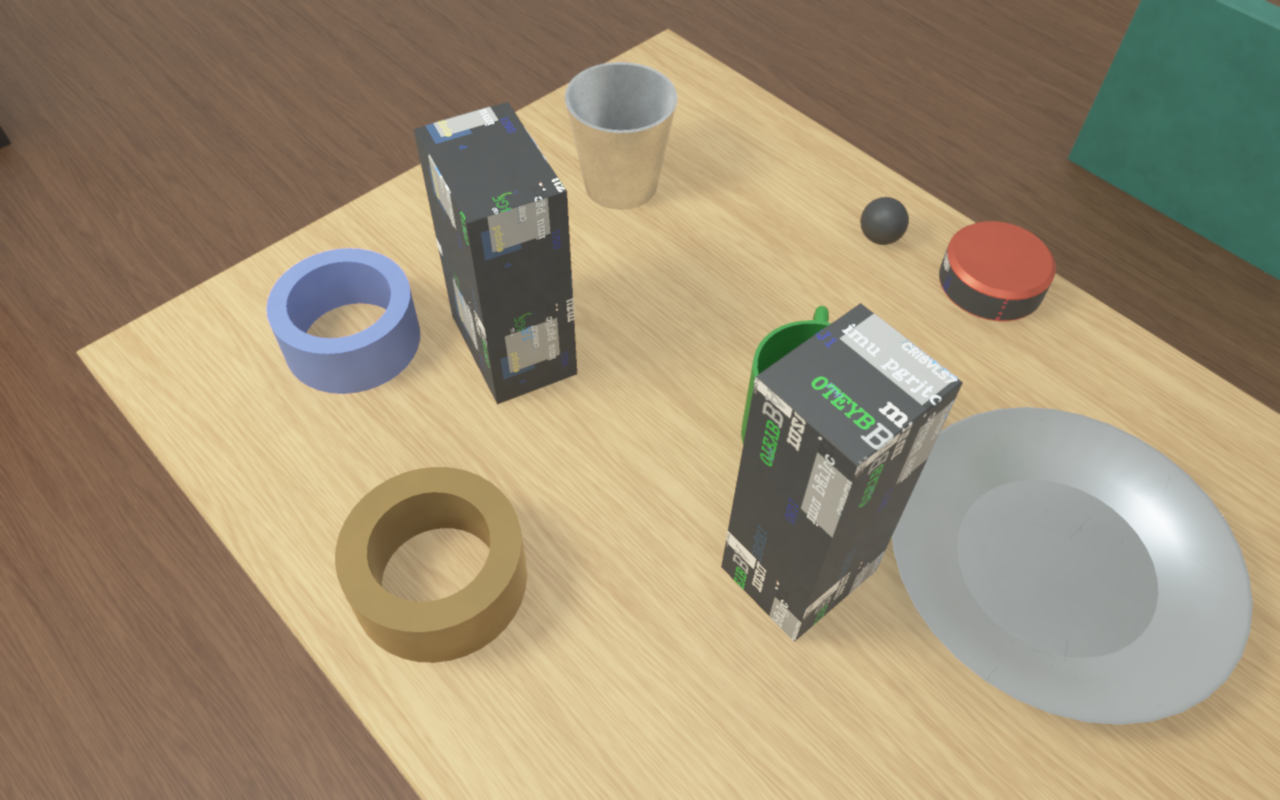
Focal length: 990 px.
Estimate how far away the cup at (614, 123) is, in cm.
81.7
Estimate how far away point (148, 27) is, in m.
2.066
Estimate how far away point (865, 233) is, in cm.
83.1
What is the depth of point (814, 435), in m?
0.480
